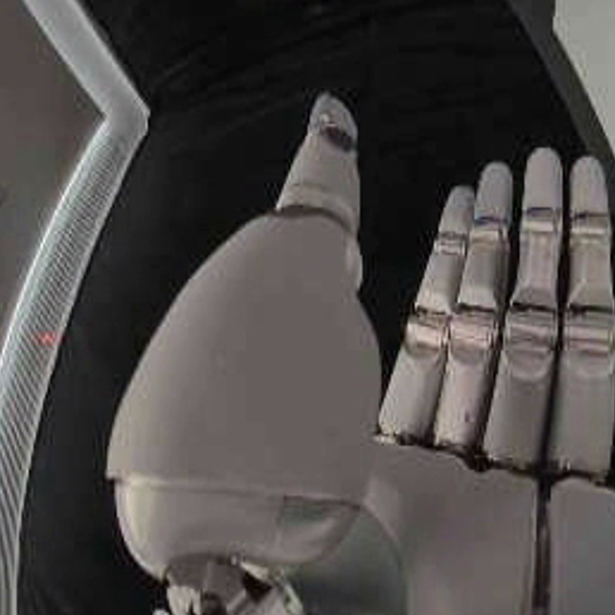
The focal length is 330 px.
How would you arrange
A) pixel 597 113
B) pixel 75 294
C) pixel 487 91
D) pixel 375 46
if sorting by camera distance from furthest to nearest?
pixel 75 294
pixel 375 46
pixel 487 91
pixel 597 113

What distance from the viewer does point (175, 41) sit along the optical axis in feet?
4.275

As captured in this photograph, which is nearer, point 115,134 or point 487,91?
point 487,91

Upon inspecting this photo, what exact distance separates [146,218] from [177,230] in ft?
0.853

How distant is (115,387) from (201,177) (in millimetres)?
713

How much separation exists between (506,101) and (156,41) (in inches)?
62.60

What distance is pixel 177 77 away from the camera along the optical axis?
146.2 centimetres

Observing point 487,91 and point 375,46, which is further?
point 375,46

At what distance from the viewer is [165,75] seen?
4.780ft

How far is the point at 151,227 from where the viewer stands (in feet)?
4.166

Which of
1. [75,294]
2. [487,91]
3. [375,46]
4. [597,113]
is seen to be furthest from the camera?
[75,294]

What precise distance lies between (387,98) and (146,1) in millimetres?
1208

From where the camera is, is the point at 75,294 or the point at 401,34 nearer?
the point at 401,34

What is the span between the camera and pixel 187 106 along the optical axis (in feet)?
4.934

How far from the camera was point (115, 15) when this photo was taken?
1.197m

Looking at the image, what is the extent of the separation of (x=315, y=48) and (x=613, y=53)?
130.2 cm

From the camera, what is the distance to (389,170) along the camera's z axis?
0.852 metres

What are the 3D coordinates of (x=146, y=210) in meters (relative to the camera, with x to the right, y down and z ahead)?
(-0.729, -0.323, 1.335)

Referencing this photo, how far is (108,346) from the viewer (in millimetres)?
1158

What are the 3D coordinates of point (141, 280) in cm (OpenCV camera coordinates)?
(-65.1, -7.1, 118.8)

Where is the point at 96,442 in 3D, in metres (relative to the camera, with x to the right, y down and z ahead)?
(-0.769, 0.401, 1.026)

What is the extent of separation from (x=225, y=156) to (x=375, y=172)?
2.104 ft

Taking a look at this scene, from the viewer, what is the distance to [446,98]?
0.839 metres
